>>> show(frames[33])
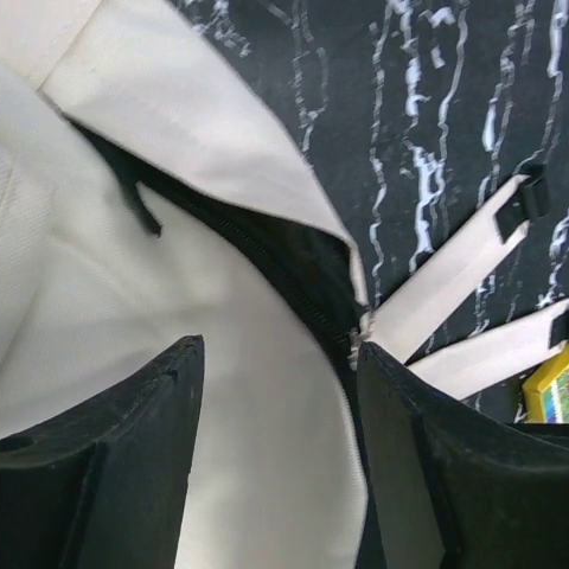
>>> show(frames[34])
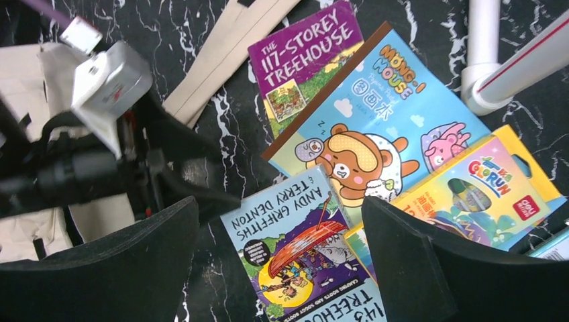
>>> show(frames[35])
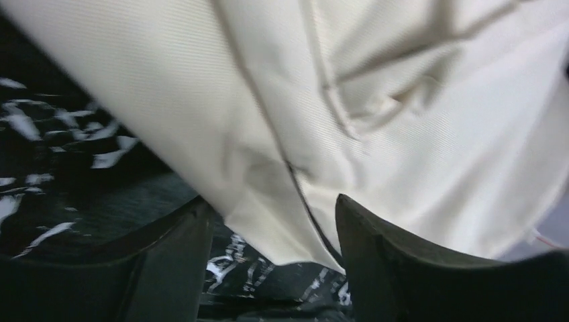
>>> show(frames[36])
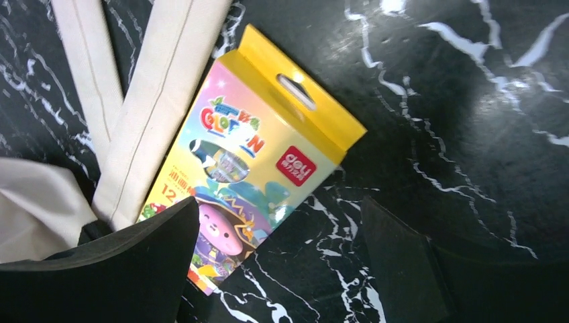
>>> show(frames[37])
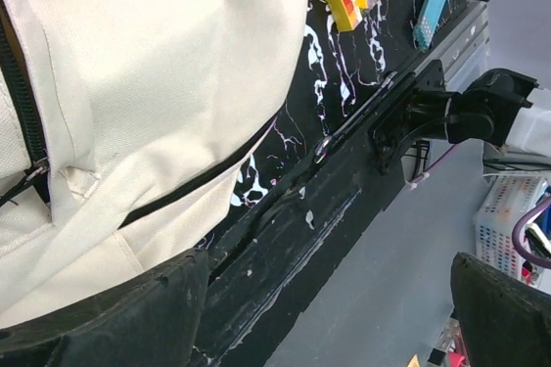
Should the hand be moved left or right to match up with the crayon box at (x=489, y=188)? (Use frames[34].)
Right
